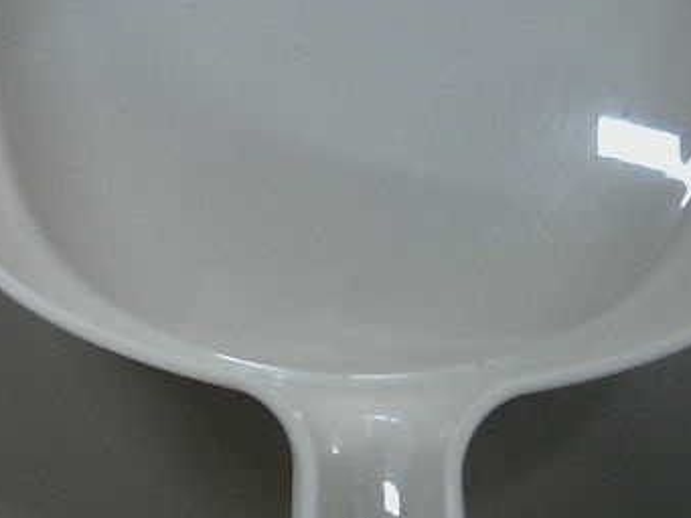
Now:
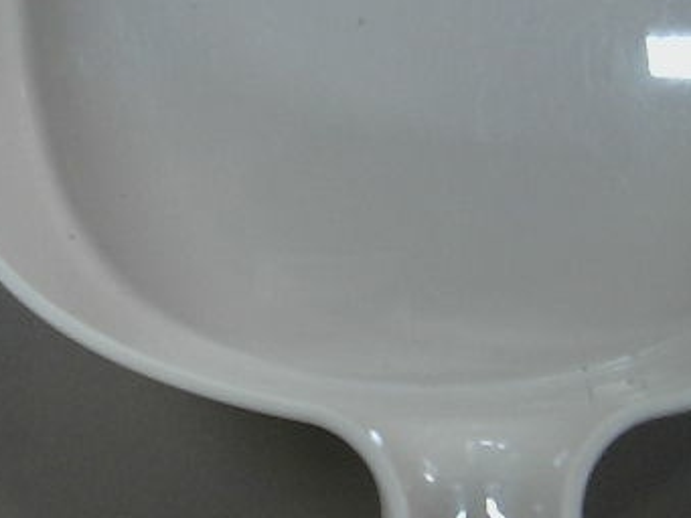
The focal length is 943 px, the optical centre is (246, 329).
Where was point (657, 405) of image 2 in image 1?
[503, 397]
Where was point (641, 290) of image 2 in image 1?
[514, 306]
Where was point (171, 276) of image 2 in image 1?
[92, 249]
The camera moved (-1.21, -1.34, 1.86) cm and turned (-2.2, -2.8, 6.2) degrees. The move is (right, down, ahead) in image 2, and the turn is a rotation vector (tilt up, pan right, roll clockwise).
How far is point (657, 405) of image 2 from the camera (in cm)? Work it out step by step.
Same point in image 1: (503, 397)
Lens distortion: small
Without the rotation = (503, 397) rotated by (2.2, 2.8, -6.2) degrees = (557, 330)
Shift in x = 557 - 657 = -100 px
Pixels from centre = 557 - 246 = 311 px
Depth = (focal length · move right - pixels from centre · move ahead) / shift = (943 · (-1.21) - 311 · 1.86) / (-100) = (-1141.03 - 578.46) / (-100) = -1719.49 / (-100) = 17.2 cm
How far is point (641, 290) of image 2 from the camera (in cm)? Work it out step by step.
Same point in image 1: (514, 306)
Lens distortion: small
Without the rotation = (514, 306) rotated by (2.2, 2.8, -6.2) degrees = (559, 237)
Shift in x = 559 - 641 = -82 px
Pixels from centre = 559 - 246 = 313 px
Depth = (focal length · move right - pixels from centre · move ahead) / shift = (943 · (-1.21) - 313 · 1.86) / (-82) = (-1141.03 - 582.18) / (-82) = -1723.21 / (-82) = 21.0 cm
